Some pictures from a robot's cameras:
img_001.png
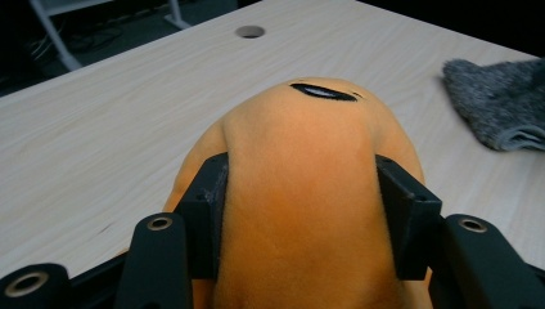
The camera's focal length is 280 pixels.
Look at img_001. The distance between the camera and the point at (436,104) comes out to 33.7 cm.
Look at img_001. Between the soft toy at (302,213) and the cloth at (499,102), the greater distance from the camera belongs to the cloth.
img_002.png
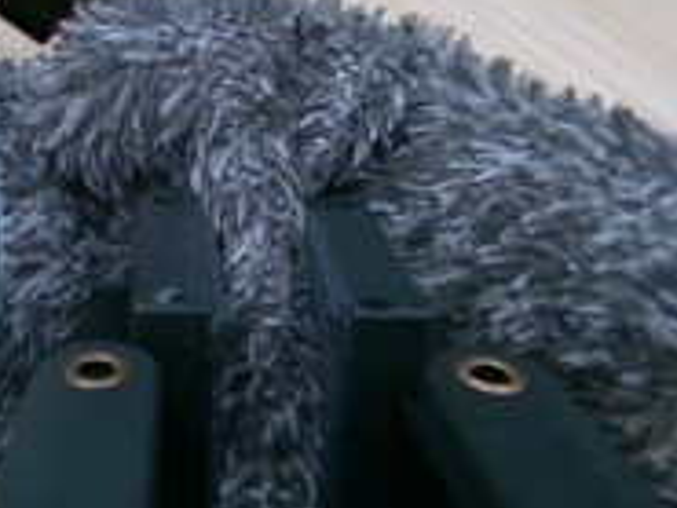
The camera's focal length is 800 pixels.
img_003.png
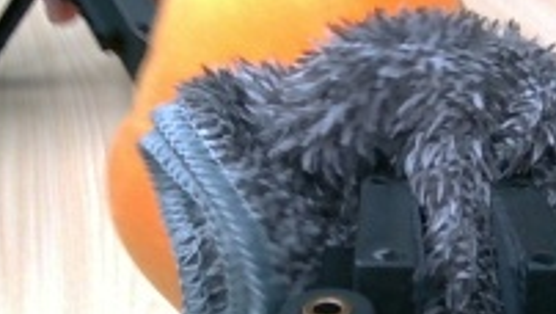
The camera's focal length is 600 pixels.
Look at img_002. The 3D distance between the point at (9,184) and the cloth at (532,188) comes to 6.3 cm.
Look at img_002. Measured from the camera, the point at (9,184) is 9.1 cm away.
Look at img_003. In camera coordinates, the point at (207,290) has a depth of 9.8 cm.
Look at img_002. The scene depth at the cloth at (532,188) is 10.1 cm.
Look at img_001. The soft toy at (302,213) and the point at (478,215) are 23.3 cm apart.
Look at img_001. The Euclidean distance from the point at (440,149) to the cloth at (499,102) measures 9.1 cm.
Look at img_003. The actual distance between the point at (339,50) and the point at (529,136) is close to 3.6 cm.
